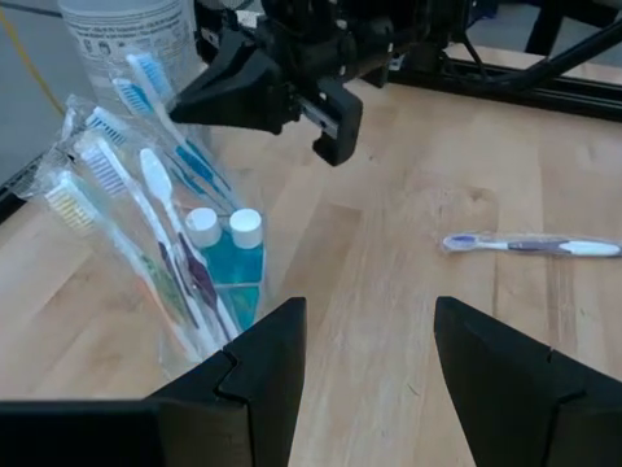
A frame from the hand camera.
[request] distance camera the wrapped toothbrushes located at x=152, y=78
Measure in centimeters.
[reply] 30.0 centimeters
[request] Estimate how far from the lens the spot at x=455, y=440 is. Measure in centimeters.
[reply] 29.0 centimeters
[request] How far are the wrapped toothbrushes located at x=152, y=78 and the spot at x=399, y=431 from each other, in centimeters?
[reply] 30.5 centimeters
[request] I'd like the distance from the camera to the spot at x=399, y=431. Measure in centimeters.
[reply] 29.5 centimeters
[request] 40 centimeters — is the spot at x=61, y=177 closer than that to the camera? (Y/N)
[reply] Y
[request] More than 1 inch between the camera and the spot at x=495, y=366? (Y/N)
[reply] Y
